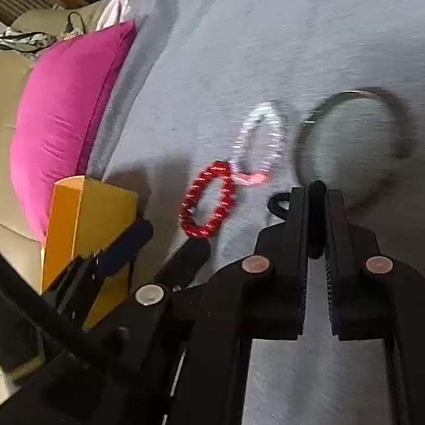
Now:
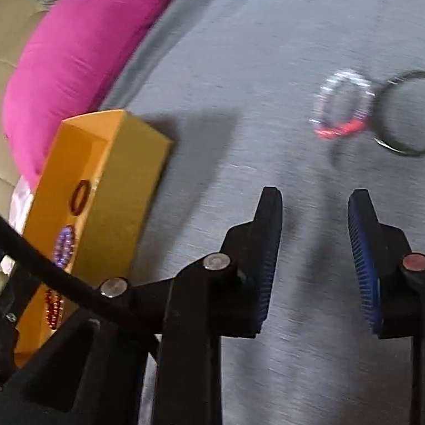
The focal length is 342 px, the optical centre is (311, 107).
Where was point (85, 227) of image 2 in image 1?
hidden
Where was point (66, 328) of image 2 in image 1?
on the gripper
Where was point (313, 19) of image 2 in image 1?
[250, 35]
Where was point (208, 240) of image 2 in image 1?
hidden
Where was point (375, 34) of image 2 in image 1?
[306, 45]
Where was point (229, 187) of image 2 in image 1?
hidden
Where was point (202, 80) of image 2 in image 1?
[162, 122]
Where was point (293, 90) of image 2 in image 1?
[230, 128]
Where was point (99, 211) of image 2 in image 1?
hidden
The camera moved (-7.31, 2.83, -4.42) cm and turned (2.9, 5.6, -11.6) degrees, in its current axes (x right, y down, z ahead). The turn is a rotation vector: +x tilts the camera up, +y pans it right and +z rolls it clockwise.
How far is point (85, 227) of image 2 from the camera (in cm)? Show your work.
In image 1: hidden, so can't triangulate
Estimated depth: about 22.6 cm
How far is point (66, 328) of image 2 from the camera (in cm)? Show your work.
In image 1: it moves with the camera, so can't triangulate
Estimated depth: about 5.0 cm
